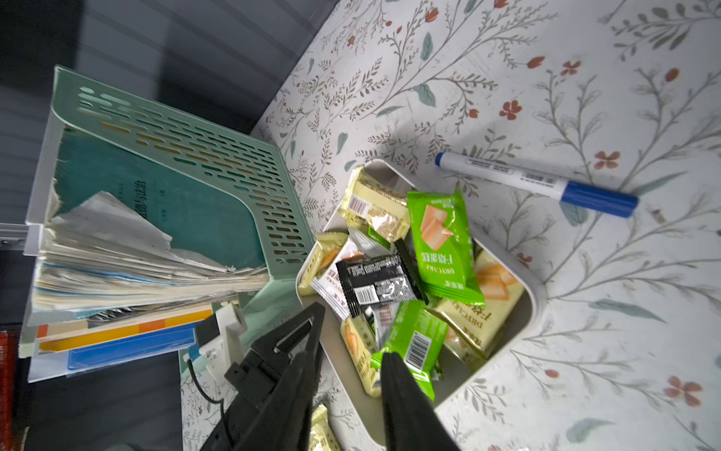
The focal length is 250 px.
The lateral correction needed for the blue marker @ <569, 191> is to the right.
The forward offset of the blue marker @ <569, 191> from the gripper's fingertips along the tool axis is 113 mm.
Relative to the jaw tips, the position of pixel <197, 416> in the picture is lower.
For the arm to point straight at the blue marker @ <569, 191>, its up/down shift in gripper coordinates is 23 mm up.
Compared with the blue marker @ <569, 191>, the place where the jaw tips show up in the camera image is lower.
